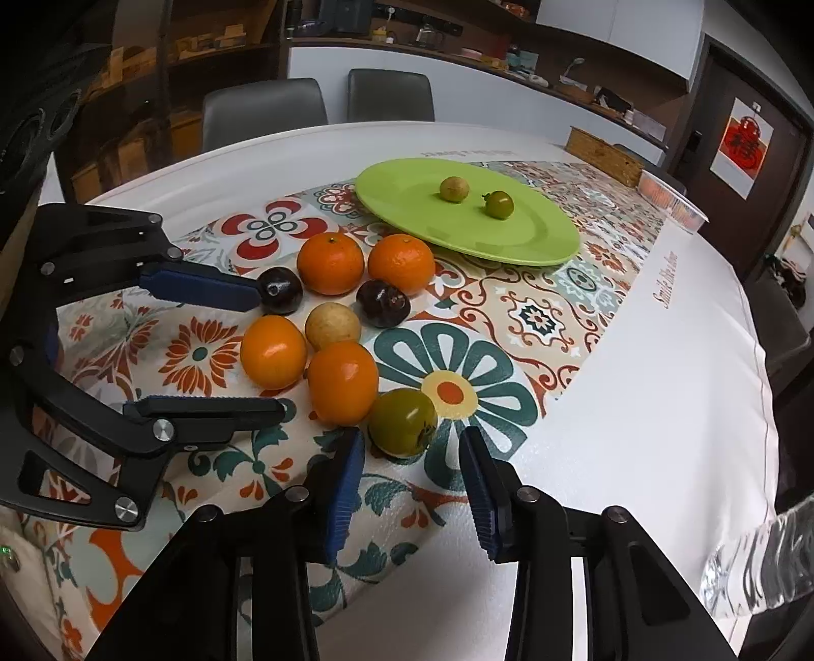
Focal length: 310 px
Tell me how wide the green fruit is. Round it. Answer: About 3 cm
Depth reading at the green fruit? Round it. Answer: About 11 cm
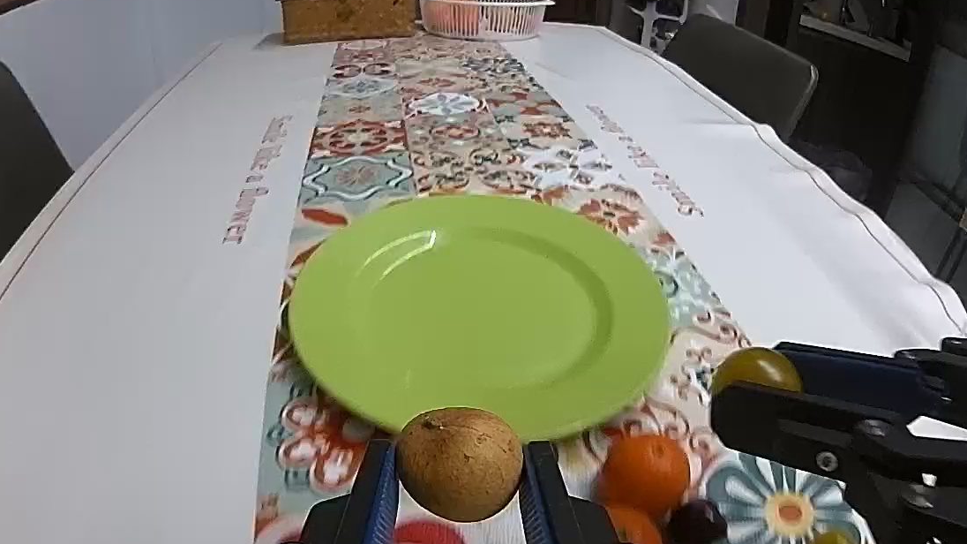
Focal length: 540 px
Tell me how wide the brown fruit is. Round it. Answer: About 3 cm
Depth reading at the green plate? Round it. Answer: About 31 cm
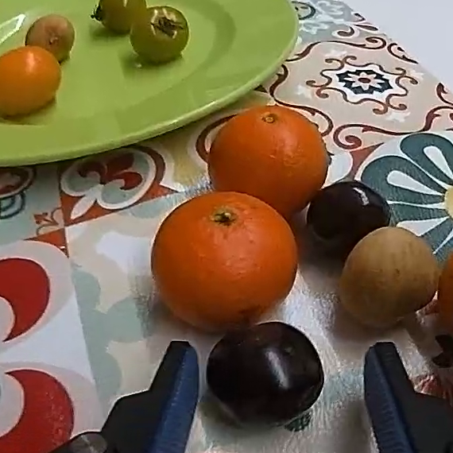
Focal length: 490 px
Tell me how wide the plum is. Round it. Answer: About 3 cm
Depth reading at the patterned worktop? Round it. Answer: About 29 cm
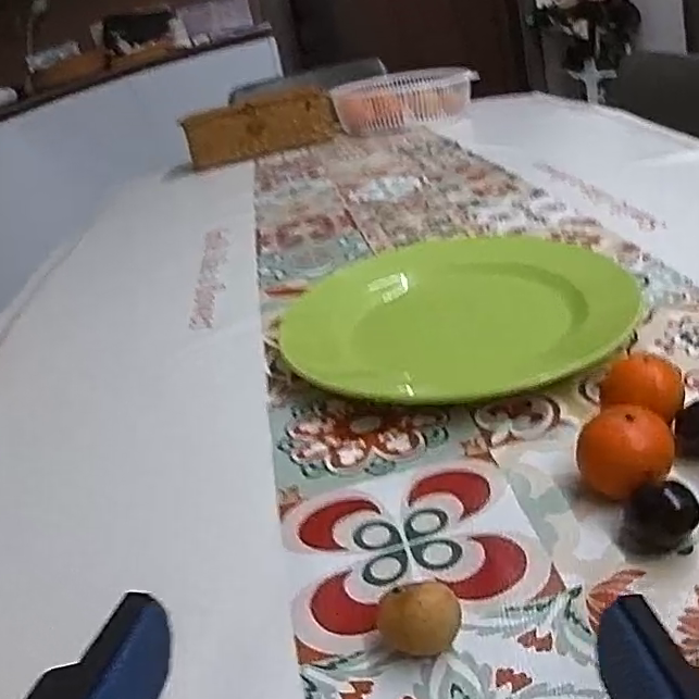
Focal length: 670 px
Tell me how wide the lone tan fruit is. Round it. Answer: About 3 cm
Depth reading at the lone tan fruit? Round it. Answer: About 21 cm
